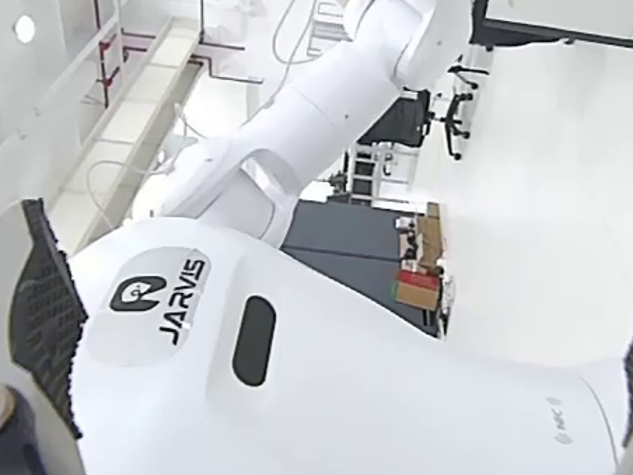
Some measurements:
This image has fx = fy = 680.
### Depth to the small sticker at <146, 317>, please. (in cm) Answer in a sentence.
The z-distance from the camera to the small sticker at <146, 317> is 40.0 centimeters.

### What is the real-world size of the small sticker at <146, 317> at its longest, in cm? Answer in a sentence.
The longest side of the small sticker at <146, 317> is approximately 8.6 centimeters.

